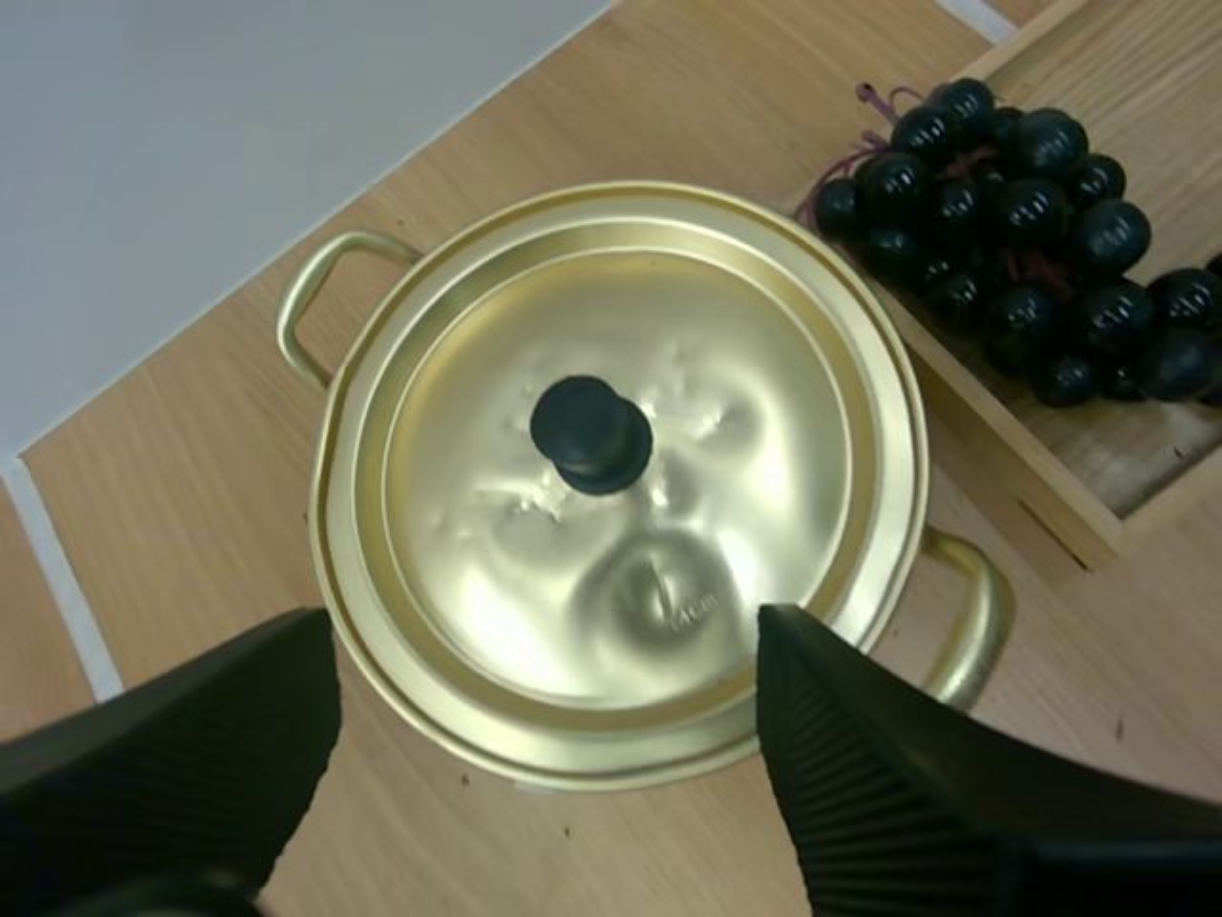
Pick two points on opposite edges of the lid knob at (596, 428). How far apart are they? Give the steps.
Real size ≈ 2.3 cm
Edges: (557, 468), (626, 399)
Apparent size = √((626 − 557)² + (468 − 399)²) = 98 px
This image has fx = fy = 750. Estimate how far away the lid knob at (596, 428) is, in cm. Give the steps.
Depth = focal length × real size ÷ apparent size = 750 × 2.3 ÷ 98 = 17.6 cm
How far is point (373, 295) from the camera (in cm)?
32.5
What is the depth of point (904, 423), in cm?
19.1
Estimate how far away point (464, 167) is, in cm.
33.4
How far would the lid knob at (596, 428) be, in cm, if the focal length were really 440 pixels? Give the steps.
Depth = focal length × real size ÷ apparent size = 440 × 2.3 ÷ 98 = 10.3 cm
